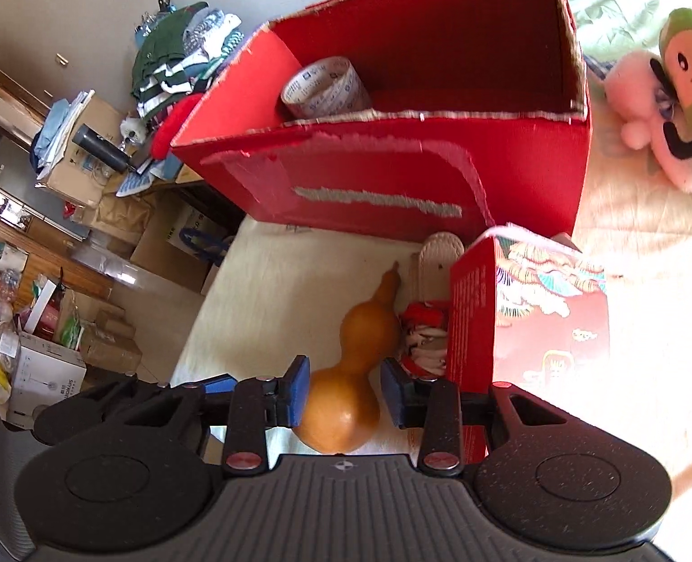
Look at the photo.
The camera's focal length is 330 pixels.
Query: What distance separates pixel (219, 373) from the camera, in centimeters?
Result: Its depth is about 29.0 centimeters.
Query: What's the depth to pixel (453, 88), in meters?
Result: I'd say 0.294 meters.
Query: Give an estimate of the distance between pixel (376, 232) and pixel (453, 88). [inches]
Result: Close to 7.4 inches.
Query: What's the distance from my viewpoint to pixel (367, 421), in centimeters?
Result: About 18.0 centimeters.
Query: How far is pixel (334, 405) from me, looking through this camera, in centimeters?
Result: It's 17.5 centimeters away.
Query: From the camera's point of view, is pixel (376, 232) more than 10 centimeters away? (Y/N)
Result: Y
